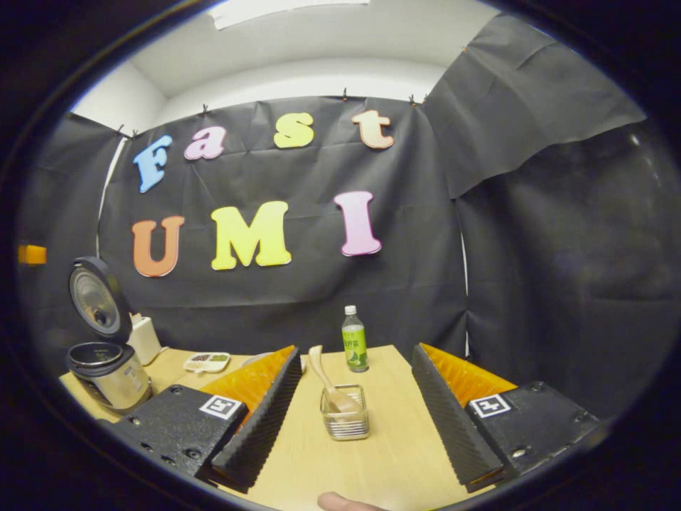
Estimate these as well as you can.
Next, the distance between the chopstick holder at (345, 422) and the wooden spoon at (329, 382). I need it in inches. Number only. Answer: 3.6
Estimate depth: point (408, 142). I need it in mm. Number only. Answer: 893
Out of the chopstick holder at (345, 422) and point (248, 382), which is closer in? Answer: point (248, 382)
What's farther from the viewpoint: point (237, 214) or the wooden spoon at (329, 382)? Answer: point (237, 214)
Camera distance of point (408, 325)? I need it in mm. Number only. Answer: 862
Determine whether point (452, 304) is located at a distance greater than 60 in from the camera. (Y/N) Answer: N
